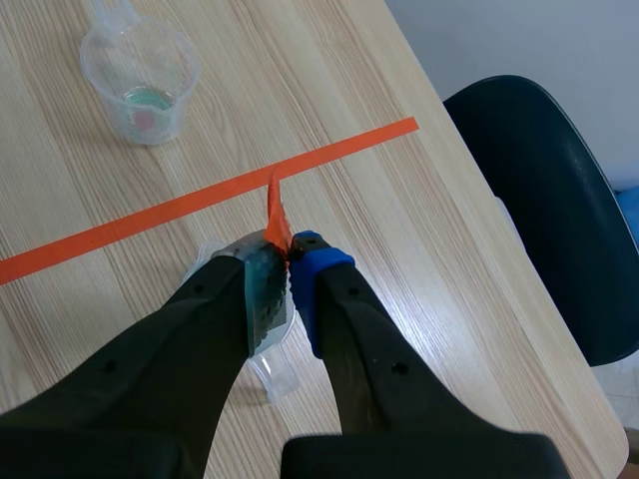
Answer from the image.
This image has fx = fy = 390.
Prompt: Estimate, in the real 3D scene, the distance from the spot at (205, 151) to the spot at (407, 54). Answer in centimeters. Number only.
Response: 33.8

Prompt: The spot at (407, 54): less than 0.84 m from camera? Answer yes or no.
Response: Yes.

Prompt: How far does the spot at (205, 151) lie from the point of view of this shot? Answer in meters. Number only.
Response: 0.422

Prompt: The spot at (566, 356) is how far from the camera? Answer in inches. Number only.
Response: 20.9

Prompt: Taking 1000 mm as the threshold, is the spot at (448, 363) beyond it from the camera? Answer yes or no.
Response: No.

